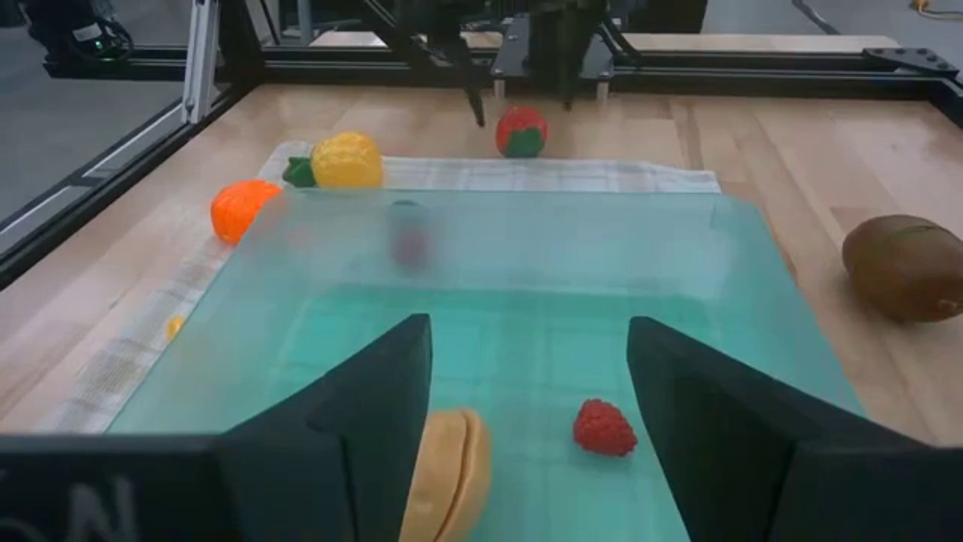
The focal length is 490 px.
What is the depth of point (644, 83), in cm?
51.0
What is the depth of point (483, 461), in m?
0.188
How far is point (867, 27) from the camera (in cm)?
303.1
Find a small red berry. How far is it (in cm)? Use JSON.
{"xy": [604, 429], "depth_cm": 21.1}
